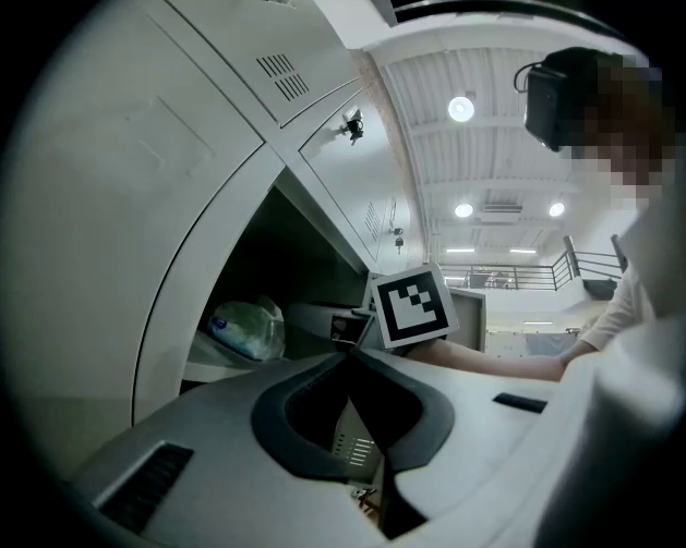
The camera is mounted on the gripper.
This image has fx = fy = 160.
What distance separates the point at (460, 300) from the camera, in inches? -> 11.9 in
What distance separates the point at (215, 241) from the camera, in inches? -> 4.0 in
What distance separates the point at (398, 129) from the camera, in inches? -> 97.1 in
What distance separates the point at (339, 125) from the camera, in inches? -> 8.8 in
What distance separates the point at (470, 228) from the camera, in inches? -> 169.8 in
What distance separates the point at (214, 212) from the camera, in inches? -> 3.8 in
